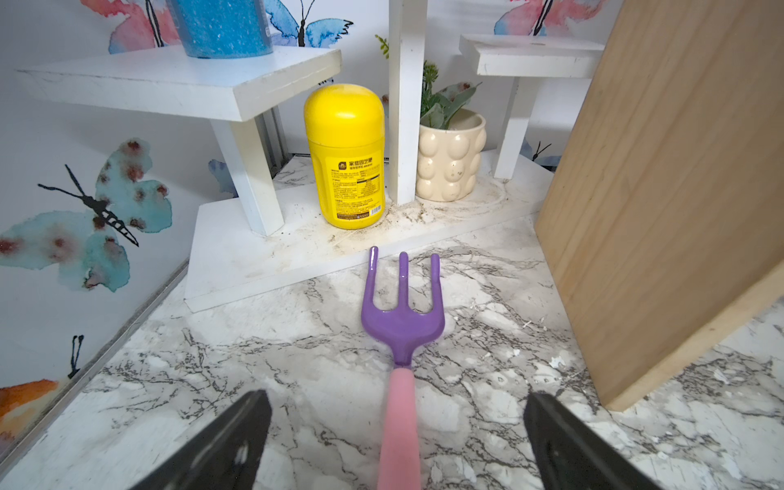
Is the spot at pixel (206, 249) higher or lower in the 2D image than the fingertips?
Higher.
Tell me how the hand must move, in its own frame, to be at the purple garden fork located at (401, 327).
Right: 0.5 centimeters, down: 6.3 centimeters, forward: 10.7 centimeters.
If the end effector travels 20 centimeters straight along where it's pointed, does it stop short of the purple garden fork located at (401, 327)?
No.
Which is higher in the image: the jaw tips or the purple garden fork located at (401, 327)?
The purple garden fork located at (401, 327).
